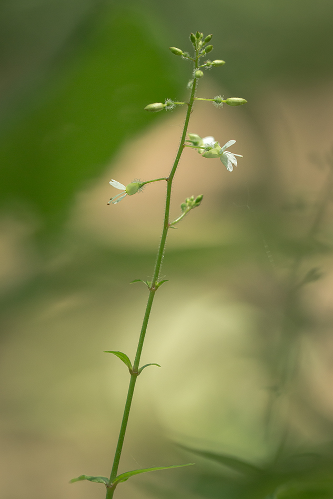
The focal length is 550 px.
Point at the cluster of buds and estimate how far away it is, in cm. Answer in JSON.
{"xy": [187, 208], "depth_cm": 8.9}
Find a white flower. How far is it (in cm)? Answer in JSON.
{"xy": [214, 149], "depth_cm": 8.8}
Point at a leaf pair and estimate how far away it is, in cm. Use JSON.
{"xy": [124, 475], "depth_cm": 8.2}
